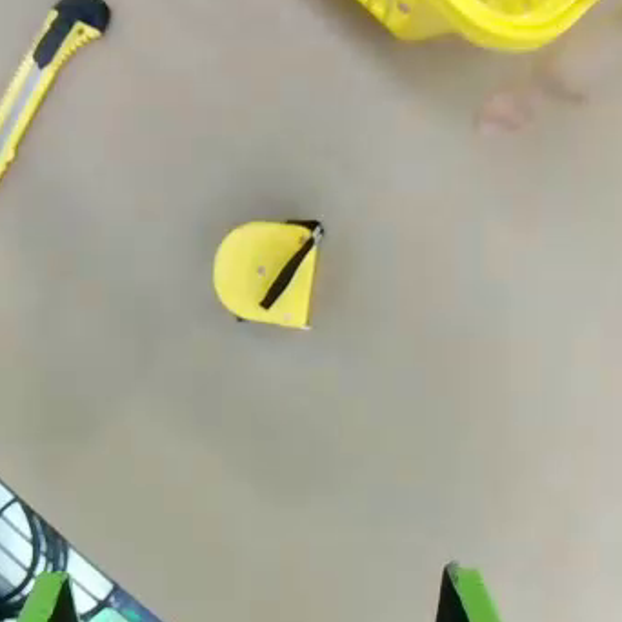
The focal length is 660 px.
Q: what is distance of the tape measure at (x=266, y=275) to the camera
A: Approximately 14.7 in.
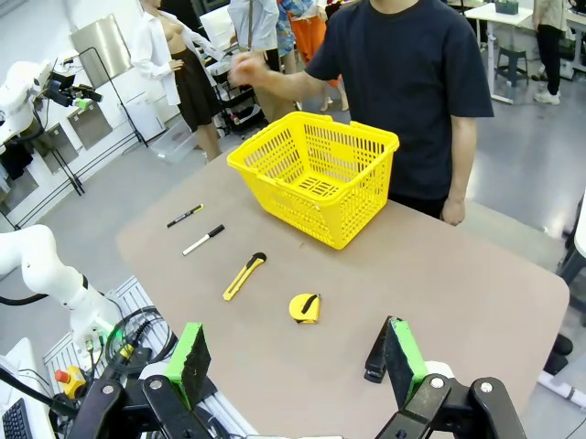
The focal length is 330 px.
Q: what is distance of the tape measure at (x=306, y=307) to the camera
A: Approximately 25.2 in.
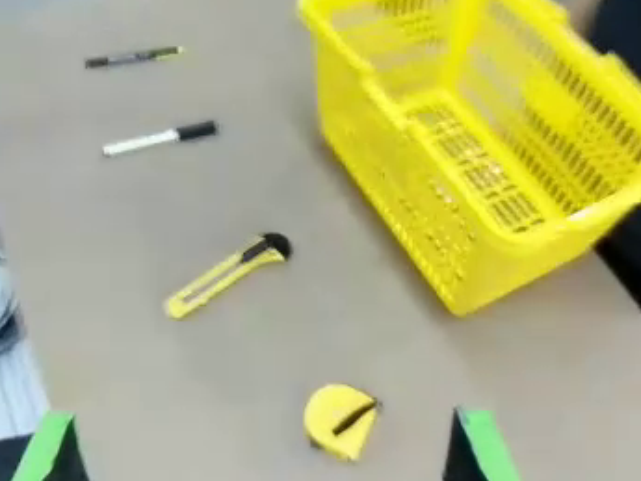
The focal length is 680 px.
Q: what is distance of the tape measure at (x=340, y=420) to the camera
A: Approximately 22.2 in.
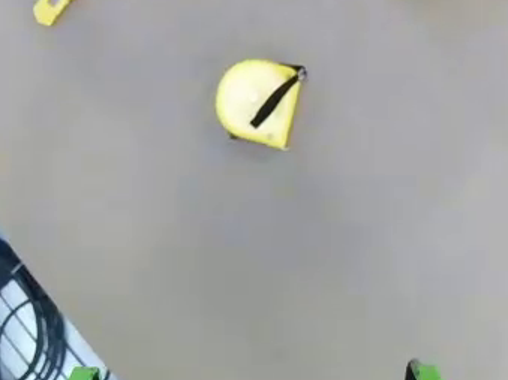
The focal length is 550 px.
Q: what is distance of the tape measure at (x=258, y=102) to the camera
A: Approximately 15.1 in.
